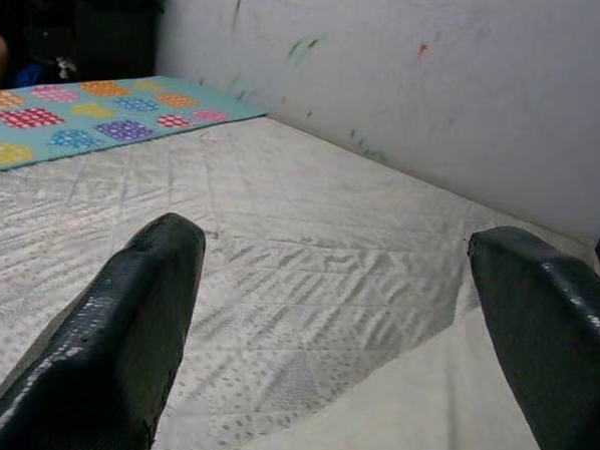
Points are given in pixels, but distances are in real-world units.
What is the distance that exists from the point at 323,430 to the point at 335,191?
0.81 meters

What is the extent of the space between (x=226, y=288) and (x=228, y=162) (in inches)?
21.21

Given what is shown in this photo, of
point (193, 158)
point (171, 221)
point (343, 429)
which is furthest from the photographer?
point (193, 158)

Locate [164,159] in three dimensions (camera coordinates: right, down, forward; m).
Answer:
(-0.357, -0.171, 1.076)

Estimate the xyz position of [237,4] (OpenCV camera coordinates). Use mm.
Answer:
(-238, -839, 1547)

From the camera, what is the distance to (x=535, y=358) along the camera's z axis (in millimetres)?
76

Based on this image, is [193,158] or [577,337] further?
[193,158]

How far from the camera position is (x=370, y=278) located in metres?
0.82

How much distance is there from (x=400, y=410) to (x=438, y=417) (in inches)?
1.42

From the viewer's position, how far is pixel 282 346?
612 mm

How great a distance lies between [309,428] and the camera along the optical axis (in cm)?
40.4

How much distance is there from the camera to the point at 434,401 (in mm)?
405

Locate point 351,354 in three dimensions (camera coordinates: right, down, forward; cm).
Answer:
(8.0, 20.0, 63.2)

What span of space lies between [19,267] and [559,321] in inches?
29.06

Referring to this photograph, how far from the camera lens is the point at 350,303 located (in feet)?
2.43

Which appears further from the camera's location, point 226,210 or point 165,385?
point 226,210

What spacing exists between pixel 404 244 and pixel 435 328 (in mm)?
277

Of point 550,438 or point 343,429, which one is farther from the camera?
point 343,429

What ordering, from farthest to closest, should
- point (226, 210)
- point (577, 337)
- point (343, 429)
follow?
point (226, 210) → point (343, 429) → point (577, 337)

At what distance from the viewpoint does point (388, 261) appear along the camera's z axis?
2.926ft

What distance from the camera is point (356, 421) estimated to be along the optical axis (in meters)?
0.40

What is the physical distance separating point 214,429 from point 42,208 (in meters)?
0.56

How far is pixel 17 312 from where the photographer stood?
56.0cm
